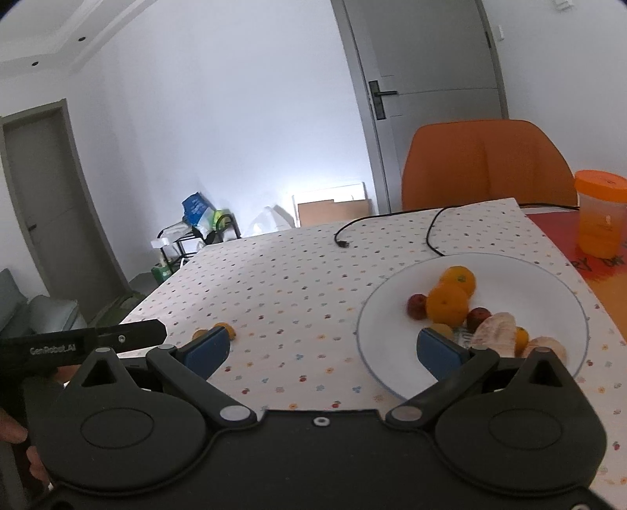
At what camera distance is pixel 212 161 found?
1.822 metres

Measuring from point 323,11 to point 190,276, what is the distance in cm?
164.1

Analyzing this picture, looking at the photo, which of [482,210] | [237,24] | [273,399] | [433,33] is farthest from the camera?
[237,24]

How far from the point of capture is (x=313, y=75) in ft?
4.741

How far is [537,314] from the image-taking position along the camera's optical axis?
21.7 centimetres

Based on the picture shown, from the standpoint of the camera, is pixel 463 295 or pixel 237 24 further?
pixel 237 24

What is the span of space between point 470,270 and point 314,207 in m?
1.541

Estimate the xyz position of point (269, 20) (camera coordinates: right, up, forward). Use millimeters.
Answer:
(-321, 1439, 1303)

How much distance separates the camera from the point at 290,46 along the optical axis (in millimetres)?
1374

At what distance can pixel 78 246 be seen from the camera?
1.903 metres

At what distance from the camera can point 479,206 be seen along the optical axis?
0.481 meters

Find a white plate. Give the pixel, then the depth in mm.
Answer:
(549,283), 220 mm

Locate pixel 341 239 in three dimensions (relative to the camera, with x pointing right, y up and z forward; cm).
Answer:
(3.3, 3.6, 50.6)

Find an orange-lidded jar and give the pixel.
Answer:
(600, 214)

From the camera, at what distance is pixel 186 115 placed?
1687 mm

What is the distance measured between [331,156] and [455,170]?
3.701 ft

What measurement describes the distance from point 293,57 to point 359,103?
48.5 cm

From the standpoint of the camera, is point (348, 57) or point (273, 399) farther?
point (348, 57)

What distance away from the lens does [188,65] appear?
150.7 centimetres
